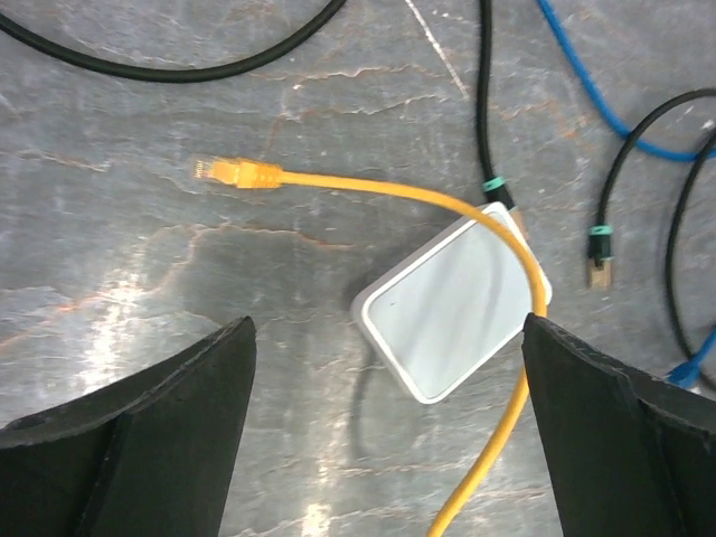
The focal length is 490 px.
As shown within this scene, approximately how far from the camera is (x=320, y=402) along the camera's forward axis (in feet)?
0.86

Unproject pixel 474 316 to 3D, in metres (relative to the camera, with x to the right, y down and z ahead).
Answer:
(0.065, 0.026, 0.263)

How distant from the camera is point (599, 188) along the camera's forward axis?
0.32 metres

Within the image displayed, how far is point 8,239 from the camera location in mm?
224

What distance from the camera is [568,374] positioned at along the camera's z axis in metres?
0.11

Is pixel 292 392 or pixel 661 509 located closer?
pixel 661 509

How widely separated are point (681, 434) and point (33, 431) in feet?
0.30

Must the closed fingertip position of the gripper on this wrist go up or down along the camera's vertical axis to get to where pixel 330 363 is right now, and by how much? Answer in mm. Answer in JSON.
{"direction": "down", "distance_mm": 32}

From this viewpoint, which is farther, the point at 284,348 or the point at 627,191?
the point at 627,191

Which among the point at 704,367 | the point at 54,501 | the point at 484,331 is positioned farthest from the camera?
the point at 704,367

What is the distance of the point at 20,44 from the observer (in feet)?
0.74

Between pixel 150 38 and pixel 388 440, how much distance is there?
240 mm

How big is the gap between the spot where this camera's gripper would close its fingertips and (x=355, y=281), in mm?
120

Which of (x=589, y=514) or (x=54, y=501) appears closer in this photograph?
(x=54, y=501)

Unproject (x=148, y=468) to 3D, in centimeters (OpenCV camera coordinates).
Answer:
(-3.6, 3.5, 8.6)

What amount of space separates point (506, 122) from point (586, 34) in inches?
3.68

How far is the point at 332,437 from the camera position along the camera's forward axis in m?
0.26

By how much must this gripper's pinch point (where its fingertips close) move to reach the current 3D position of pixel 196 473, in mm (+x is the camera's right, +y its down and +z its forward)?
(-45, 25, -43)

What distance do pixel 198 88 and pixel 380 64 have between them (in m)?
0.10

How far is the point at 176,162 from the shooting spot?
0.797ft

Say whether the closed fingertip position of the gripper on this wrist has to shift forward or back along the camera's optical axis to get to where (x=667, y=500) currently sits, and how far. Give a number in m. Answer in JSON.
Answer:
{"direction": "back", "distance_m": 0.081}

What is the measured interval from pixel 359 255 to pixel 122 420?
196mm

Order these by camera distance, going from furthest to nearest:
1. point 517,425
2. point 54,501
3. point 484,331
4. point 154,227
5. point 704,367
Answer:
point 704,367
point 517,425
point 484,331
point 154,227
point 54,501

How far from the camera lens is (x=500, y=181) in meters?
0.28

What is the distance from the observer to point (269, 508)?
254mm

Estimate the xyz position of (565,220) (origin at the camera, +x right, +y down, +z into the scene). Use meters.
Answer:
(0.136, -0.031, 0.308)

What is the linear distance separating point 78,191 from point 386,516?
9.06 inches
